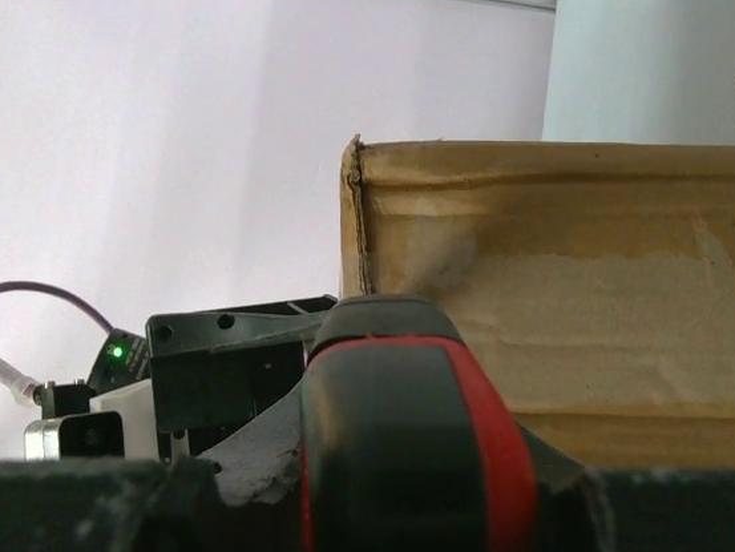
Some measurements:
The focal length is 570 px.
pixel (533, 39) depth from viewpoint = 0.93 m.
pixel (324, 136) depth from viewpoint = 0.91 m.
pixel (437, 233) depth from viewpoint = 0.21 m.
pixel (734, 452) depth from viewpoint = 0.19 m.
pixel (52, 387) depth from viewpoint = 0.29 m.
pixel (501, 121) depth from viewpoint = 0.91 m.
